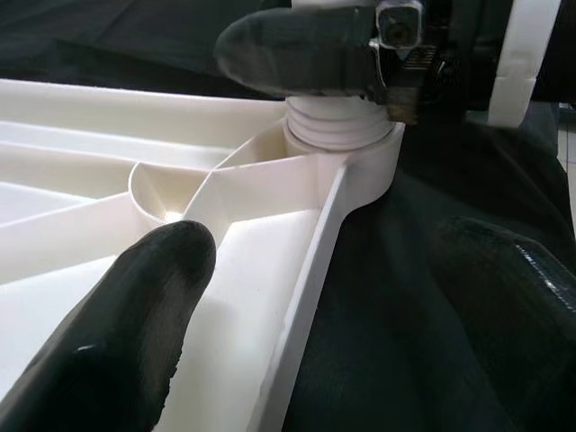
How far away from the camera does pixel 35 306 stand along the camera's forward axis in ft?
0.447

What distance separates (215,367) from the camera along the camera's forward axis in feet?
0.369

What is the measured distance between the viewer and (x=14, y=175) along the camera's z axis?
0.610 feet

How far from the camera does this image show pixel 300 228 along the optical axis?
14.6 cm

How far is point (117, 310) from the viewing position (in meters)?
0.059

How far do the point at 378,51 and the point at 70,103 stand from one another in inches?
6.62

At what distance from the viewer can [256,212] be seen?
0.150 meters

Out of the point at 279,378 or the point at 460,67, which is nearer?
the point at 279,378

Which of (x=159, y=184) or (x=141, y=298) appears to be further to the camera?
(x=159, y=184)

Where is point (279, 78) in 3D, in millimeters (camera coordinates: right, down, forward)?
(-3, -41, 109)

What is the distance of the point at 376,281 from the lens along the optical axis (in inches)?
5.25

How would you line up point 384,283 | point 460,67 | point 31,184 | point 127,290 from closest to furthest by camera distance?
1. point 127,290
2. point 460,67
3. point 384,283
4. point 31,184

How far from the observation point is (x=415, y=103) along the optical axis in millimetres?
107

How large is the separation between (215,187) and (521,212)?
125mm

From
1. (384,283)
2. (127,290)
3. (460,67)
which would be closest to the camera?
(127,290)

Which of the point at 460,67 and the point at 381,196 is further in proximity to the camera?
the point at 381,196

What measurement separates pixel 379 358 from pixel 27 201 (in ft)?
0.589

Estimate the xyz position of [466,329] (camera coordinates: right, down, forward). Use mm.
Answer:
(39, 25, 80)

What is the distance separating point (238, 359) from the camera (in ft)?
0.372

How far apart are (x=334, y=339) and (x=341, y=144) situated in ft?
0.216

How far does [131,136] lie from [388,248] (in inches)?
5.63

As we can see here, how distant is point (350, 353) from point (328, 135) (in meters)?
0.073

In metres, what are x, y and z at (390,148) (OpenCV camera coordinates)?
(0.037, -0.024, 0.134)
